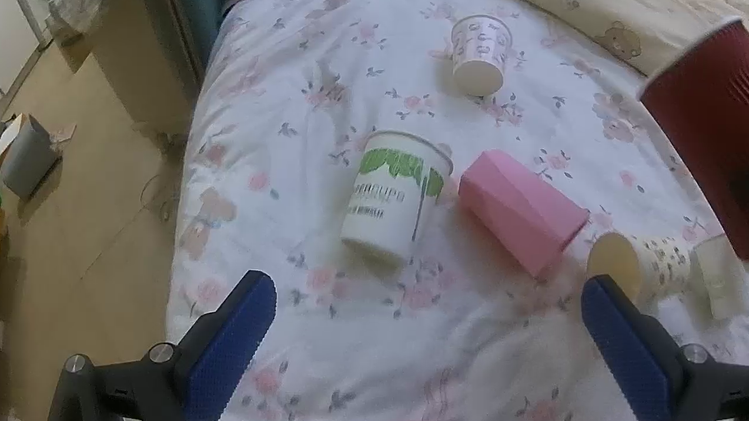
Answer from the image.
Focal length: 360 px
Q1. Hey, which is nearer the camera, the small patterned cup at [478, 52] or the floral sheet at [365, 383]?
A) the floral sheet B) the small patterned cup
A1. A)

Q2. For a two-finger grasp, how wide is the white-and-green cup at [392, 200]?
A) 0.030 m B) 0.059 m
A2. B)

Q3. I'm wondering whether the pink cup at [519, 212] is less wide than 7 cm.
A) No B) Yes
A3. B)

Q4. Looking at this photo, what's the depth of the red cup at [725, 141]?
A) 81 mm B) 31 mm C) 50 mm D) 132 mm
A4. D)

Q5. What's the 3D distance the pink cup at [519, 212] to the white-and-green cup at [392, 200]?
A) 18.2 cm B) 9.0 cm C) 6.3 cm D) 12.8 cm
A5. B)

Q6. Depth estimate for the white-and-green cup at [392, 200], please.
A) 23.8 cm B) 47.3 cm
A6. A)

